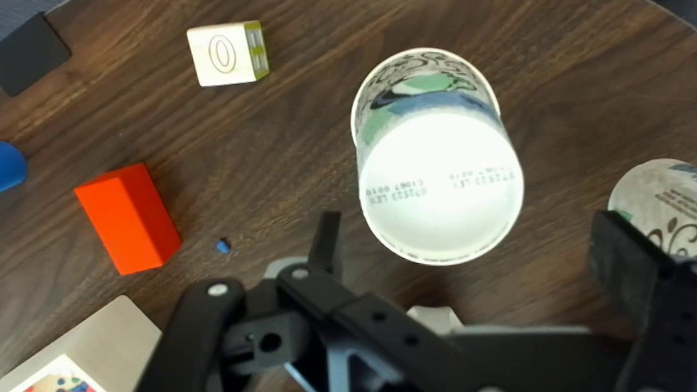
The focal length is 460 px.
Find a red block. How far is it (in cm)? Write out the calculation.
Position in the image: (128, 220)
Endpoints: (107, 173), (154, 268)
Apparent size = √((154 − 107)² + (268 − 173)²) = 106 px
Physical size ≈ 6.3 cm
Distance = focal length × physical size ÷ apparent size = 460 × 6.3 ÷ 106 = 27.3 cm
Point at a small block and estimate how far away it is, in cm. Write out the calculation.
Position in the image: (227, 53)
Endpoints: (192, 59), (265, 48)
Apparent size = √((265 − 192)² + (59 − 48)²) = 74 px
Physical size ≈ 3.9 cm
Distance = focal length × physical size ÷ apparent size = 460 × 3.9 ÷ 74 = 24.2 cm
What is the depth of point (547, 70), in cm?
26.6
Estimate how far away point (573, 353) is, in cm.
8.9
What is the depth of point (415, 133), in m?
0.16
